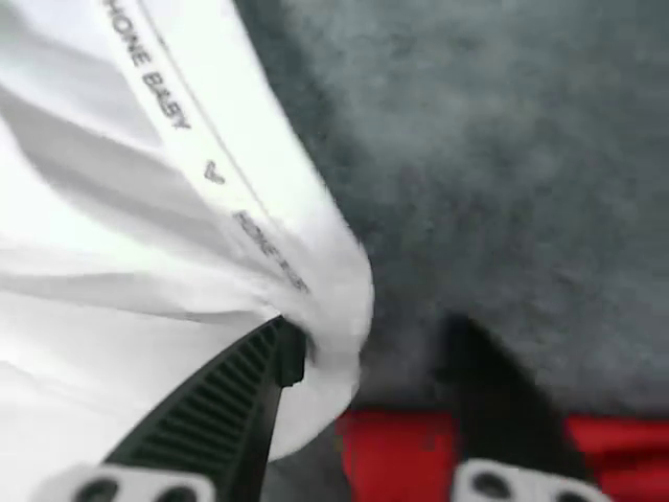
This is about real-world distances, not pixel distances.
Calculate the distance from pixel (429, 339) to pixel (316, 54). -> I'd say 7.9 centimeters.
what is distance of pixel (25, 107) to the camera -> About 10.6 centimeters.
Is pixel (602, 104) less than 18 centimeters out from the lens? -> yes
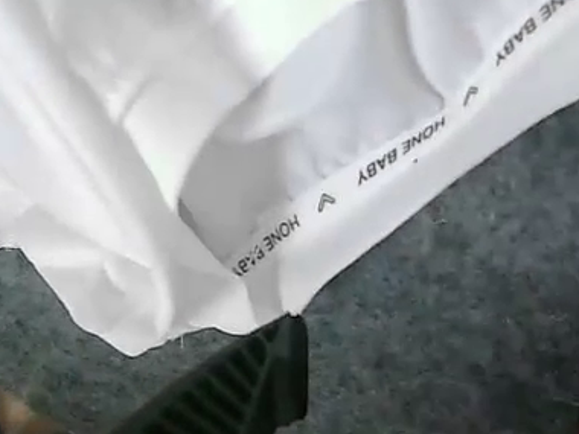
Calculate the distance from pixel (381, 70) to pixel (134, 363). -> I'd say 13.2 centimeters.
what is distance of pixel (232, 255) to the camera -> About 20.4 centimeters.
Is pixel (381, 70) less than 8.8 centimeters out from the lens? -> no
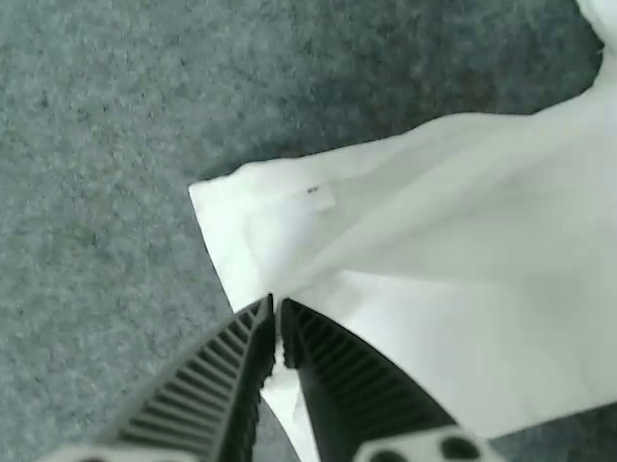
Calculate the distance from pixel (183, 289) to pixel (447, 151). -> I'd say 13.3 centimeters.
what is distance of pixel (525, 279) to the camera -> About 17.7 centimeters.
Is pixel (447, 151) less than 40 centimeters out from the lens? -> yes
